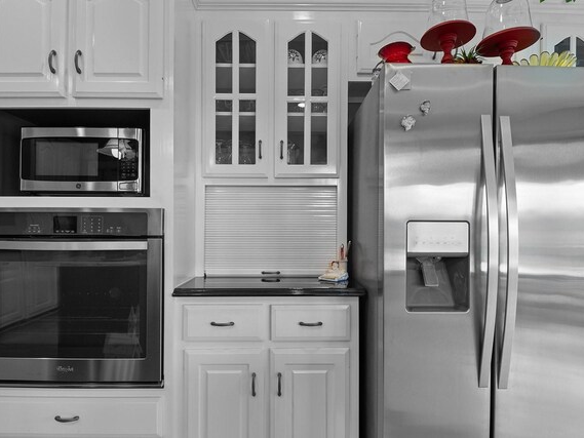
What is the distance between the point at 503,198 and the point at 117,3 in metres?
1.80

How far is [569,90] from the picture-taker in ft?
4.95

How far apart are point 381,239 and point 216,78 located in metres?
1.34

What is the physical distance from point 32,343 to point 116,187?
779 millimetres

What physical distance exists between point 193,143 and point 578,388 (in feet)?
6.85

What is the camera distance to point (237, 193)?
2268mm

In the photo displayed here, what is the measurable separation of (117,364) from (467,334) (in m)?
1.47

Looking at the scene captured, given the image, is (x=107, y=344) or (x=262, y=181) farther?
(x=262, y=181)

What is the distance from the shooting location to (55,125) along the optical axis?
206 centimetres

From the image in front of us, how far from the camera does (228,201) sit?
2.26 metres

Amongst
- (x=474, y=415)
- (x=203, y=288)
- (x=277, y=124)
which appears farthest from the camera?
(x=277, y=124)

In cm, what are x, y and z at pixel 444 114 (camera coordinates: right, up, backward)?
(59, 41, -150)

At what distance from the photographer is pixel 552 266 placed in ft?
4.90

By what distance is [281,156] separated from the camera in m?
2.17

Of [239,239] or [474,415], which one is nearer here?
[474,415]

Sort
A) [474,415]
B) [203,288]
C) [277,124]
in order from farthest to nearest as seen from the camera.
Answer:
[277,124] > [203,288] > [474,415]

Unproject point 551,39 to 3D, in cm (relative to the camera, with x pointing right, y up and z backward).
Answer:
(147, 102, -219)

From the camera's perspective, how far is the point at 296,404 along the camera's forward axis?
178cm

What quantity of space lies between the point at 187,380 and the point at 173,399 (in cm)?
9

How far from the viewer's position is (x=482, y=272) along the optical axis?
1480 mm

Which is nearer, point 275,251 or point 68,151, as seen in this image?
point 68,151

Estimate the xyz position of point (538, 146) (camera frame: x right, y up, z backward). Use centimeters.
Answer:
(95, 28, -149)

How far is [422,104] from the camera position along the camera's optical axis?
1502 millimetres
